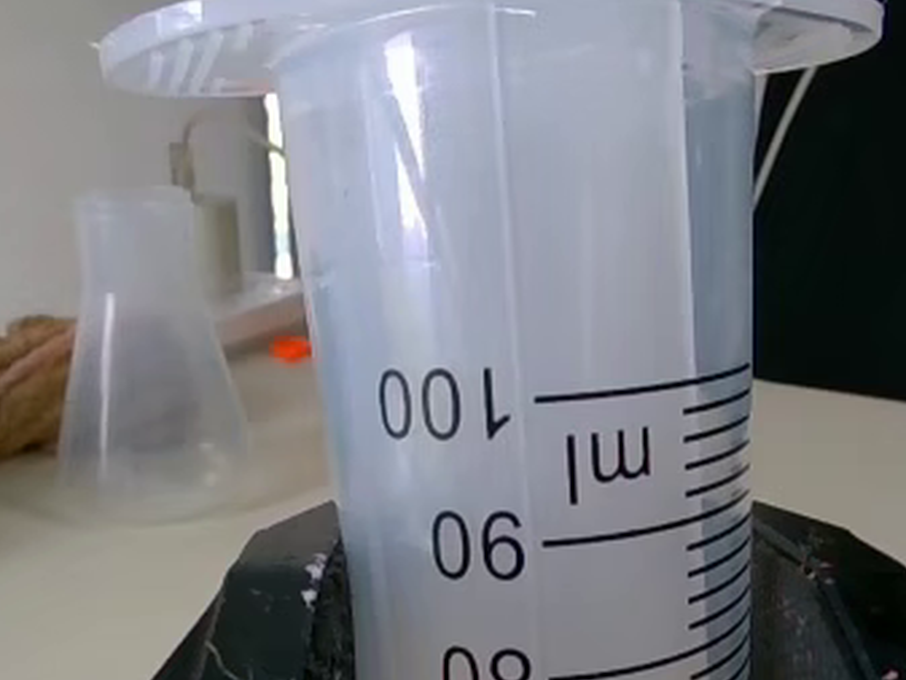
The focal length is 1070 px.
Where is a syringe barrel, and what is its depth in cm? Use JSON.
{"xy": [522, 162], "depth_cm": 7.1}
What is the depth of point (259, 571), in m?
0.081
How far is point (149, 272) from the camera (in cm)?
43.3
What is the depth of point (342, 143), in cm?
7.5
